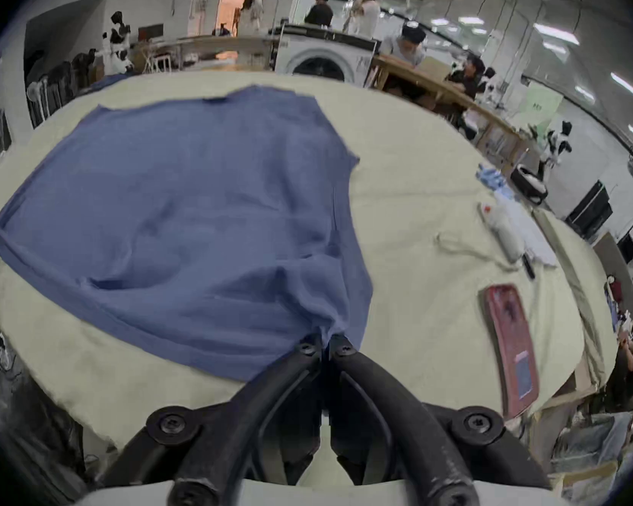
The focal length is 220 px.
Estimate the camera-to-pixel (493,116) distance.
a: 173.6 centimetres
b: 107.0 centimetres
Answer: b
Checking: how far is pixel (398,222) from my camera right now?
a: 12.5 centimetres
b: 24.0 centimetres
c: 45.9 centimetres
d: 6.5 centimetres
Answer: b
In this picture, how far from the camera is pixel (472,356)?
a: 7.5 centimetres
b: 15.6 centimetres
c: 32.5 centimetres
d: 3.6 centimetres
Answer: b
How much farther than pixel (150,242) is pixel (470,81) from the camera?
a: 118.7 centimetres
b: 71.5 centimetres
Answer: a
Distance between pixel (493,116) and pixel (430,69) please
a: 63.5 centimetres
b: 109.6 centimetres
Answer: a
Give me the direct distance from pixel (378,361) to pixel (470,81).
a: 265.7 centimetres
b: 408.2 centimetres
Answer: a
